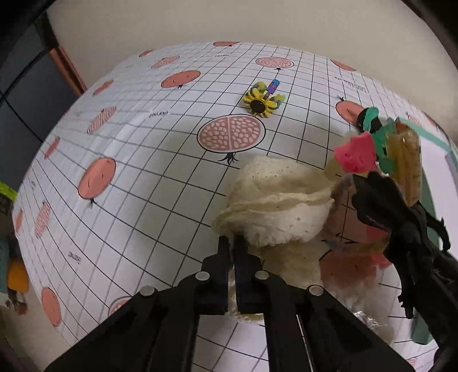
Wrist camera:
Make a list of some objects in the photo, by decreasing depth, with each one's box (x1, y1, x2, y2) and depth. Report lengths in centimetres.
yellow sunflower hair clip: [243, 79, 285, 118]; 15.9 cm
pink plastic object: [334, 132, 377, 173]; 9.1 cm

